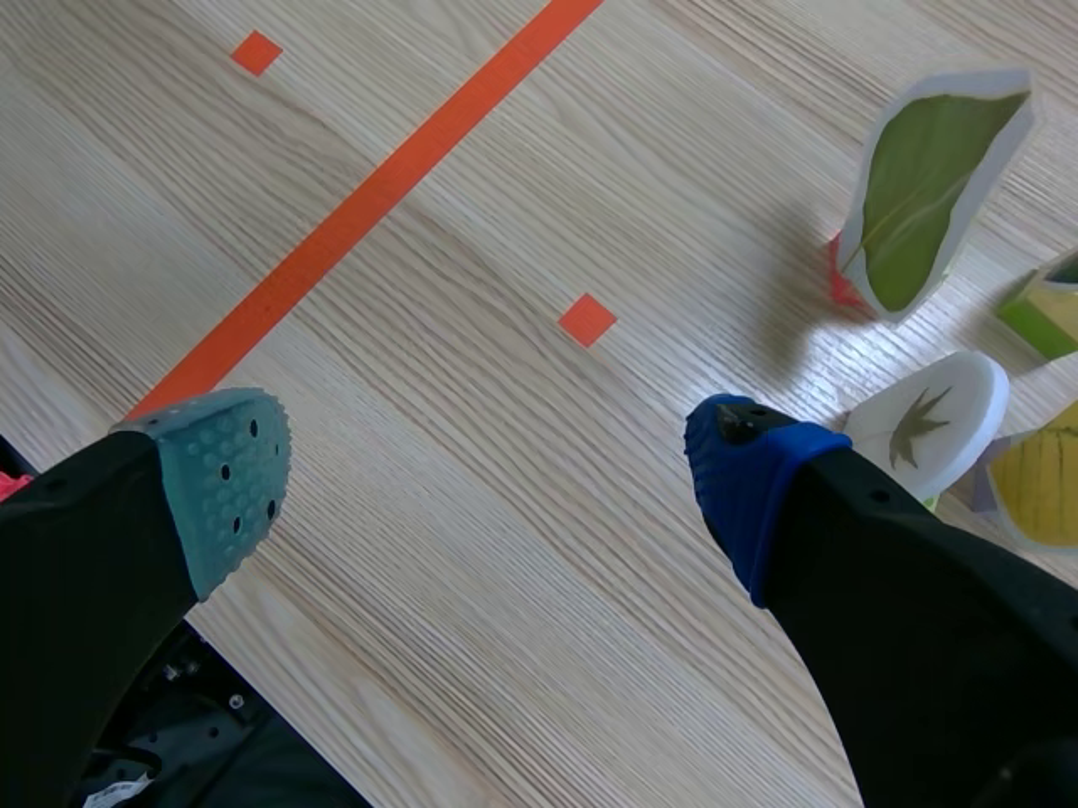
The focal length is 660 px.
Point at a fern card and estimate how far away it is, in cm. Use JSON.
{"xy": [940, 143], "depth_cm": 22.1}
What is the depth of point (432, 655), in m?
0.28
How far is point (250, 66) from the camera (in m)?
0.33
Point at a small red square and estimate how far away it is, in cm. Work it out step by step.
Location: (585, 320)
Edge pixels: (572, 336), (602, 306)
Apparent size = sqrt((602 - 572)^2 + (336 - 306)^2) = 42 px
Actual size ≈ 2.0 cm
Depth = focal length * actual size / apparent size = 660 * 2.0 / 42 = 31.4 cm
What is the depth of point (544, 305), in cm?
31.1
